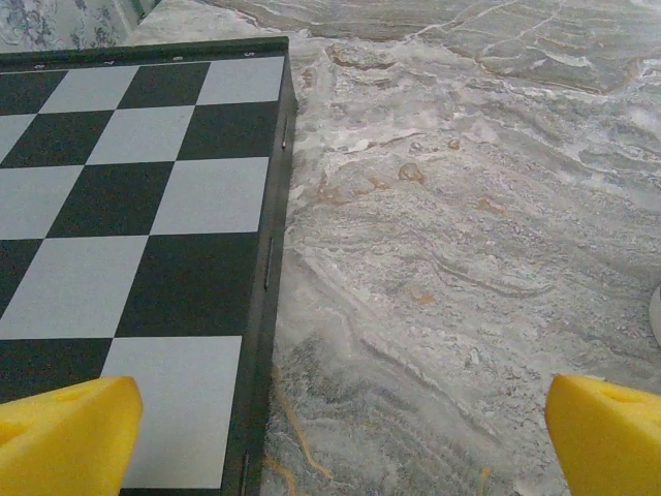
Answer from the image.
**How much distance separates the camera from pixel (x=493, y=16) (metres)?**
Depth: 0.314 m.

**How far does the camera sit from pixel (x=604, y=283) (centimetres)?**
It's 16.8 cm away.

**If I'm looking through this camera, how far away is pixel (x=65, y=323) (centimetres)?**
Maybe 12.7 cm.

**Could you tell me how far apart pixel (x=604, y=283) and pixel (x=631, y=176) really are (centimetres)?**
Best guess: 7.3 cm.

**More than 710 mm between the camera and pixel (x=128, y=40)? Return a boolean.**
False

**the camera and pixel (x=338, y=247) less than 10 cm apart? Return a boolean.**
False

